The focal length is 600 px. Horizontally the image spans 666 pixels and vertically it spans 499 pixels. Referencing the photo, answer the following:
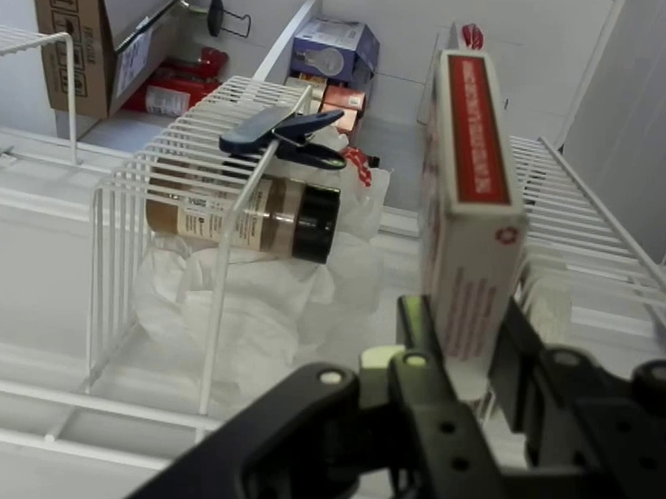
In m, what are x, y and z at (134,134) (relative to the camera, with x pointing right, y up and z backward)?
(-0.420, 0.244, -1.283)

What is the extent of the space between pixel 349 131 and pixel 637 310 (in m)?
0.72

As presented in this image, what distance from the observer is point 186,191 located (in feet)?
1.03

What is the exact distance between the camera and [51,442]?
0.891ft

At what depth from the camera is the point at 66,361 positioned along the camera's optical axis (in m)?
0.33

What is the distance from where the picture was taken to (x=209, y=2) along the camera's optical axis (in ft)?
5.02

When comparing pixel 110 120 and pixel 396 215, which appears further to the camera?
pixel 110 120

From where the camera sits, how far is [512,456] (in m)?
0.34

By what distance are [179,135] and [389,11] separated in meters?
1.35

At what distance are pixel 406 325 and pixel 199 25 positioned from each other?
154.0cm

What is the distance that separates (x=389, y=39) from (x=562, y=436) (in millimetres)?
1595

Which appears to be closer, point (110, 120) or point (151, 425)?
point (151, 425)

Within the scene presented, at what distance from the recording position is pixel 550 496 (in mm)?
89

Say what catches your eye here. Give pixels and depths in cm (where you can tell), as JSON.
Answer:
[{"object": "card box", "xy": [471, 225], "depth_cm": 12.8}, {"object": "wire basket", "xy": [194, 140]}, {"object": "jar", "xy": [279, 217], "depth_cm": 31.9}]

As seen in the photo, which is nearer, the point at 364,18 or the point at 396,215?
the point at 396,215

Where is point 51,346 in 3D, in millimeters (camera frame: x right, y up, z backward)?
(-159, -55, -341)

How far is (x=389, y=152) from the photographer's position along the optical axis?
150.5cm

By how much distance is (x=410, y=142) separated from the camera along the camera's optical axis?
1.59m
